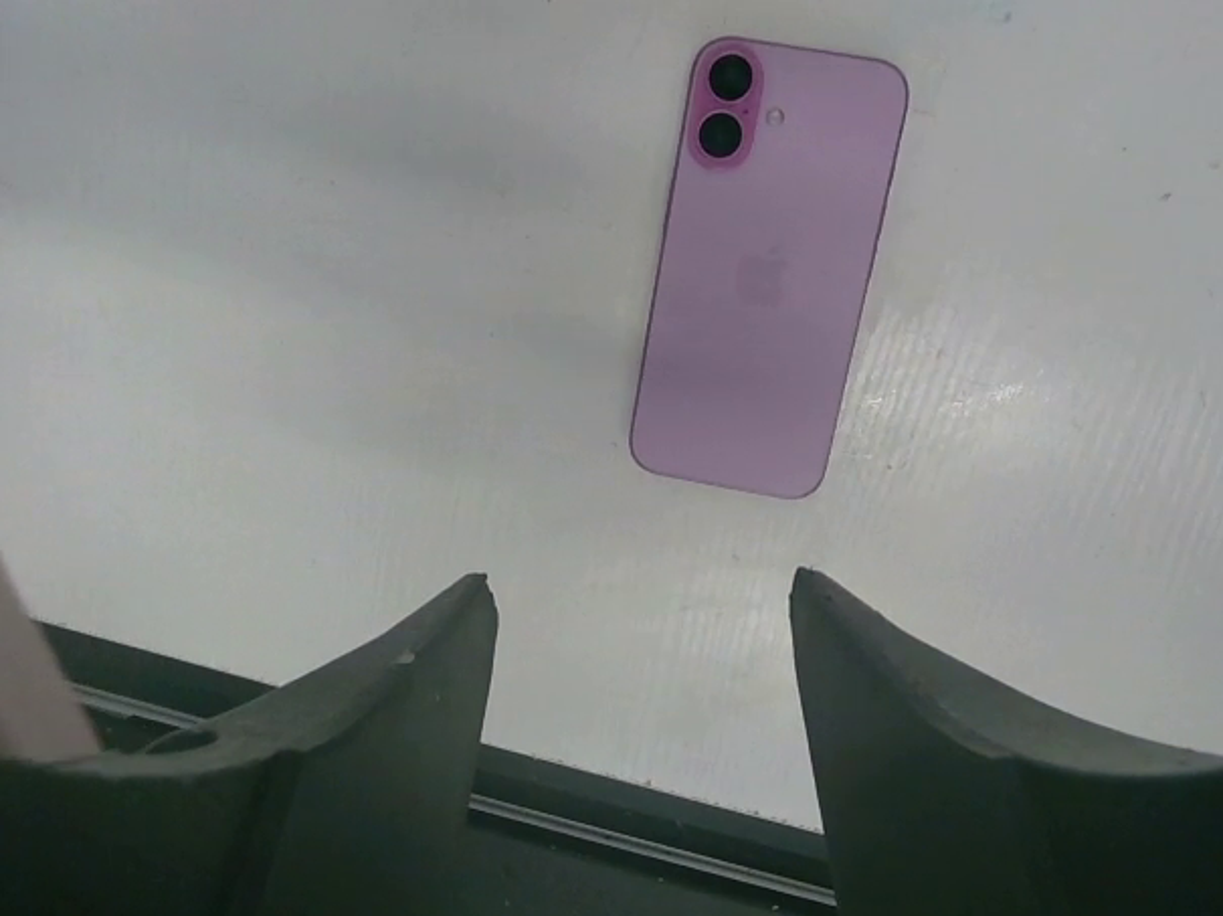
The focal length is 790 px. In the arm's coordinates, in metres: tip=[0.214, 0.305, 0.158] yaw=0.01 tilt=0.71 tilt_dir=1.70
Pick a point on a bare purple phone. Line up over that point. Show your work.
Bare purple phone: at (775, 223)
Spot straight below the gripper: (687, 476)
Error right in the image ≈ 0.029 m
Error up in the image ≈ 0.087 m
Image right, in the arm's axes = (cos(yaw), sin(yaw)) = (cos(0.01), sin(0.01)) = (1.000, 0.010)
Image up, in the arm's axes = (-sin(yaw), cos(yaw)) = (-0.010, 1.000)
Move = error right × image right + error up × image up = 0.029 × (1.000, 0.010) + 0.087 × (-0.010, 1.000) = (0.028, 0.087) m
Target = tip + move = (0.214, 0.305) + (0.028, 0.087) = (0.242, 0.392) m
Length of the move = √(0.028² + 0.087²) = 0.091 m
Lined up before moving (within 0.02 m)? 0.091 ≥ 0.02, so no
